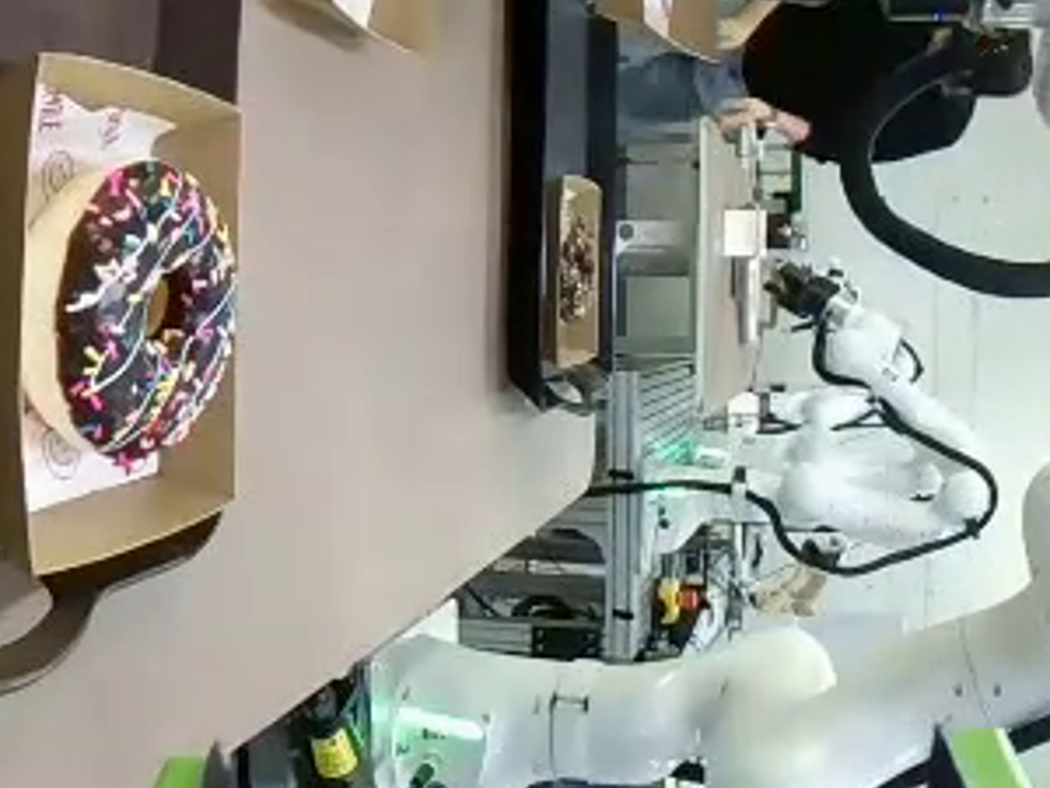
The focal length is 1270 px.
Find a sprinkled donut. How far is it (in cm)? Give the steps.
Pixel: (141, 264)
Endpoints: (129, 166), (129, 464)
Size in pixels = 464 - 166 = 298 px
Actual size ≈ 9.1 cm
Distance from the camera = focal length × actual size / size in pixels = 1270 × 9.1 / 298 = 38.8 cm
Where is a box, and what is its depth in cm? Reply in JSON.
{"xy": [78, 530], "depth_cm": 36.6}
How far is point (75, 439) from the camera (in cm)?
34.9
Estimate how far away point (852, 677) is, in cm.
101.1
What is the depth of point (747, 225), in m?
2.985
